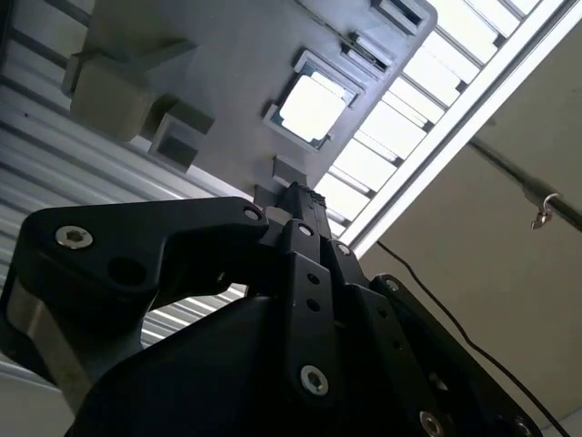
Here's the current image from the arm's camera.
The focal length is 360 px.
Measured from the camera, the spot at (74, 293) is 6.4 cm away.
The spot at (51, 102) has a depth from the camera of 29.8 cm.
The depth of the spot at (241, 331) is 7.6 cm.
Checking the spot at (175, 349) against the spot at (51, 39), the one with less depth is the spot at (175, 349).
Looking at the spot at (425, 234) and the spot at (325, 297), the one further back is the spot at (425, 234).
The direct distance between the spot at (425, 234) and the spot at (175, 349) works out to 136.9 cm.
